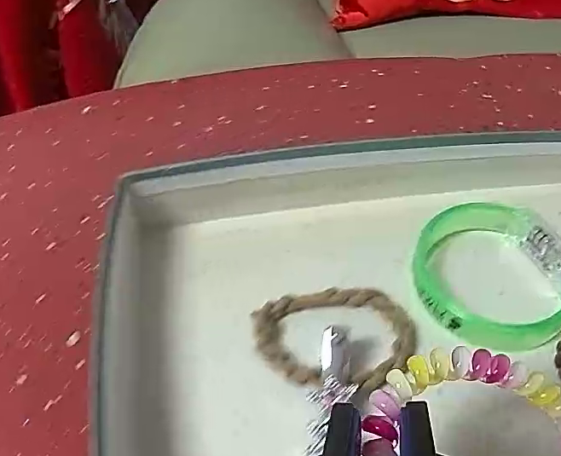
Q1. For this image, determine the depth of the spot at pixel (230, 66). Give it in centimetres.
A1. 49

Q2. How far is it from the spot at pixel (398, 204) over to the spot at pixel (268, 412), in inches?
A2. 5

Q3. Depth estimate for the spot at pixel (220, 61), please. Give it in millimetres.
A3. 490

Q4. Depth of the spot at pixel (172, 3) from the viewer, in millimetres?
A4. 597

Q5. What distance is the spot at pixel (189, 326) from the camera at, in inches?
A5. 8

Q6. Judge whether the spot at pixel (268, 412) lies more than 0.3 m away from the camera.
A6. No.

